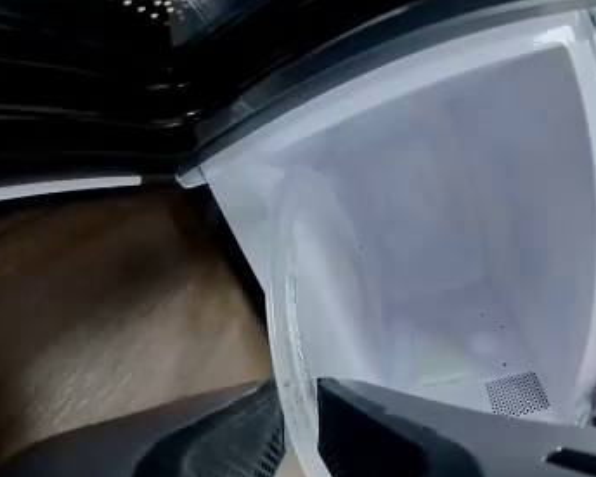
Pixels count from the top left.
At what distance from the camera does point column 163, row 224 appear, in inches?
I'd estimate 5.5 inches.
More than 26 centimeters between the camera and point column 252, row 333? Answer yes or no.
no
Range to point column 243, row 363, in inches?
About 6.4 inches from the camera.
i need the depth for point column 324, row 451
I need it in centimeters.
9.0 centimeters from the camera.
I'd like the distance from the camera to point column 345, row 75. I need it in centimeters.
Roughly 9.5 centimeters from the viewpoint.
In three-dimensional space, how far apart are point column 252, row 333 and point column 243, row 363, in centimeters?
Looks like 2.3 centimeters.
